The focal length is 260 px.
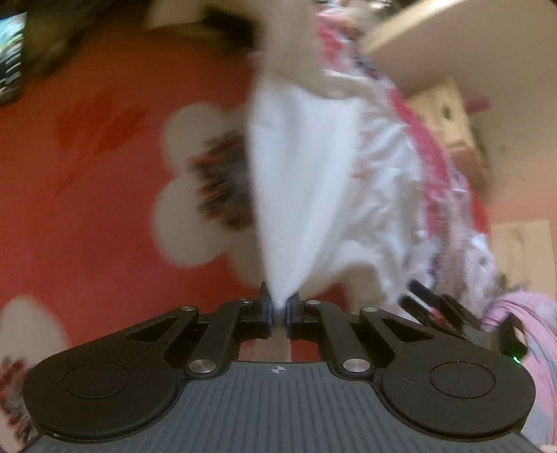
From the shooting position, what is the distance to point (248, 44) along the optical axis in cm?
31.7

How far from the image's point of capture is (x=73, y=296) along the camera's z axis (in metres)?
0.191

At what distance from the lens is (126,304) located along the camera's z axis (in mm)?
222

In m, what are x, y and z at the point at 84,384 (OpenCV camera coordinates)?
(-0.052, 0.040, 0.045)

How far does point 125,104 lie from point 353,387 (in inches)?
13.13

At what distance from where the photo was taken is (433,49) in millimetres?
1070

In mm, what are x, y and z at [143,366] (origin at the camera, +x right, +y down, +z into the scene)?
(-37, 37, 57)

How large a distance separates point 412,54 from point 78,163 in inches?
67.12

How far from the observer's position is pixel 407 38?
108.6cm

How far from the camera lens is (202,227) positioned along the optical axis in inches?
10.99

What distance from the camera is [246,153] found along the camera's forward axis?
1.069 feet

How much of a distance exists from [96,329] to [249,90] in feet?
1.192

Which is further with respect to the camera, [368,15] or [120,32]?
[368,15]

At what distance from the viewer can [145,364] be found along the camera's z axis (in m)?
0.058

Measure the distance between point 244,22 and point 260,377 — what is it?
0.395m

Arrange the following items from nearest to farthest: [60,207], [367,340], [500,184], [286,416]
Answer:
1. [286,416]
2. [367,340]
3. [60,207]
4. [500,184]

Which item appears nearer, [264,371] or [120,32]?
[264,371]
